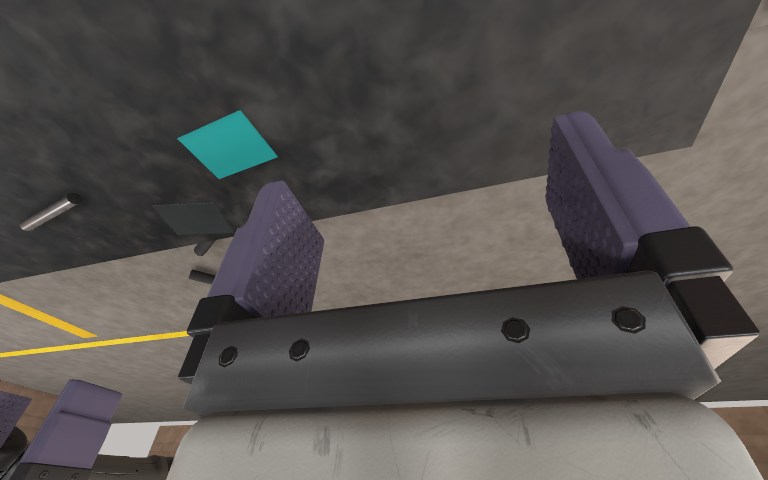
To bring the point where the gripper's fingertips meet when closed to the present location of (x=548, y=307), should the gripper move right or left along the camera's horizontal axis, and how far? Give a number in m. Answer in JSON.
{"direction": "right", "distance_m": 0.017}

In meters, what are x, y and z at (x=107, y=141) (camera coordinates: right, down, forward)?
(-0.348, -0.124, 0.418)

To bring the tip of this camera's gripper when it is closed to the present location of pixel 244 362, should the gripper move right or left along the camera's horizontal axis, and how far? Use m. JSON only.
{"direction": "left", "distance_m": 0.043}

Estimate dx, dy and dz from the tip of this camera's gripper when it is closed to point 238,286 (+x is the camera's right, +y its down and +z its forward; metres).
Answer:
(-0.055, 0.033, -0.032)

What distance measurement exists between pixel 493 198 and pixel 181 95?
1.54 meters

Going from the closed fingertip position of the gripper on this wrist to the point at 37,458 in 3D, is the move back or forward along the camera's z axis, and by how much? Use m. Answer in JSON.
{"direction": "forward", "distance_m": 0.079}

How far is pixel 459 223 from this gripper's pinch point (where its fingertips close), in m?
1.77

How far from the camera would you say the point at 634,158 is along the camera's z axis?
8.4cm

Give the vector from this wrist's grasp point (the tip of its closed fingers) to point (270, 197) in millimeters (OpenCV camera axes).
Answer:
(-54, 4, -8)

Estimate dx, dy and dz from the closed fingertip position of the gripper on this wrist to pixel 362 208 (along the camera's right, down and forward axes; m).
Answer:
(-0.045, -0.028, 0.368)

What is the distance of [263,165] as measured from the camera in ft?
1.44

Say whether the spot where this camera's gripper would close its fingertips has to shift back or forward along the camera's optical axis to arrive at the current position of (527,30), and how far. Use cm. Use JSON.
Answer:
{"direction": "forward", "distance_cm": 17.9}

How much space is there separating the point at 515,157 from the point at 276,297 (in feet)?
1.27

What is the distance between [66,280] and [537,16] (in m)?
3.33

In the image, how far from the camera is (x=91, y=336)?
10.754 ft

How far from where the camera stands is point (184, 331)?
3.11m

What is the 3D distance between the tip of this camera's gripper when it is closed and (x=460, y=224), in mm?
1775

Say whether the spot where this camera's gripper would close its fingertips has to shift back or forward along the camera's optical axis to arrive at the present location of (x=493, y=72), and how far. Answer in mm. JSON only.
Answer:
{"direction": "forward", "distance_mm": 209}

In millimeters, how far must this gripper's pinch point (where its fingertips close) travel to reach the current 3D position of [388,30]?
254

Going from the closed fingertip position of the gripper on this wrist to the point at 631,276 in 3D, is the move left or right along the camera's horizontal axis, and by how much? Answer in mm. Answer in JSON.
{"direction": "right", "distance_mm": 32}
